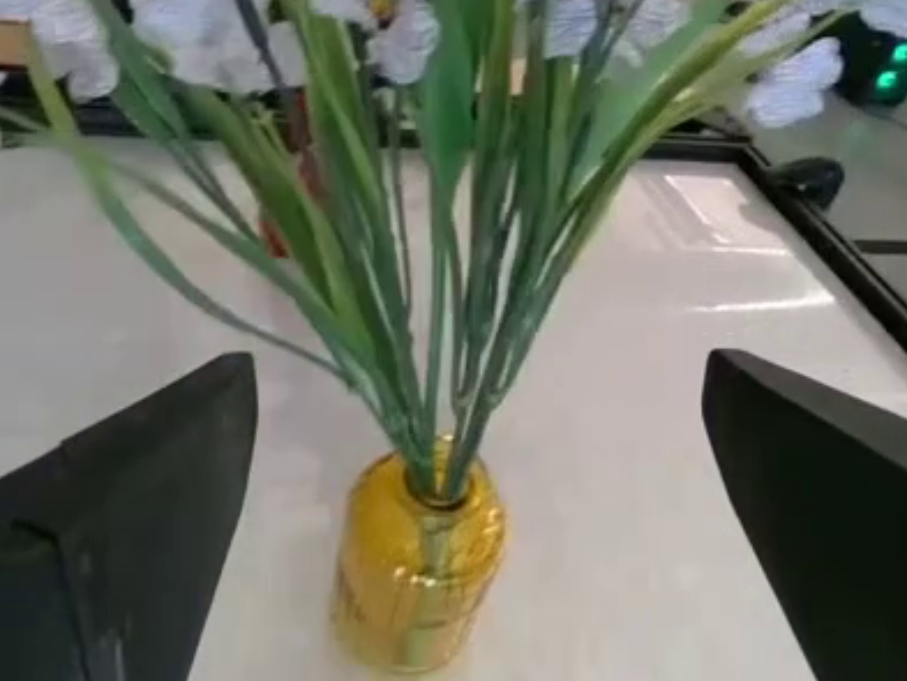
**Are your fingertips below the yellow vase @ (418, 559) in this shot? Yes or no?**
No.

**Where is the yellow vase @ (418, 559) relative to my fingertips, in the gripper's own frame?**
Left by 0.6 cm, down by 13.2 cm, forward by 11.2 cm.

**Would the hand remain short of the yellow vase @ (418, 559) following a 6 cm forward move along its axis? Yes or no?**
Yes.

